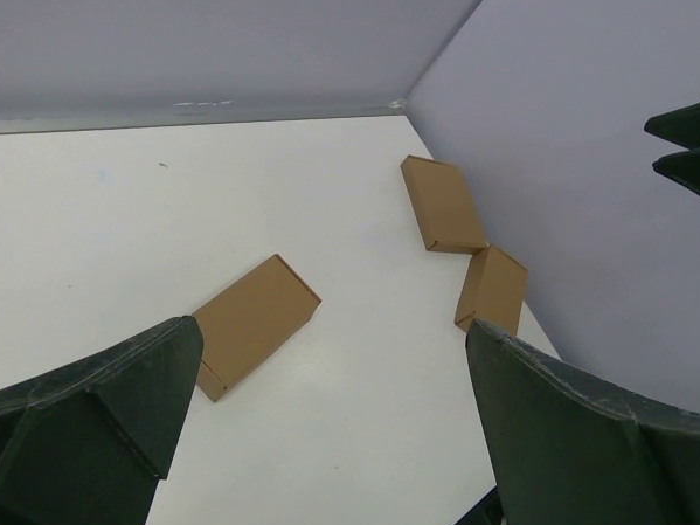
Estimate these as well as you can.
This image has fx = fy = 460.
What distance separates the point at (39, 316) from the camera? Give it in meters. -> 0.495
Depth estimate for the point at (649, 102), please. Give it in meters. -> 0.705
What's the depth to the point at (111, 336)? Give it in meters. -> 0.519
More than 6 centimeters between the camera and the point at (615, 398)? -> Yes.
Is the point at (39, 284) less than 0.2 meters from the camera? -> No.
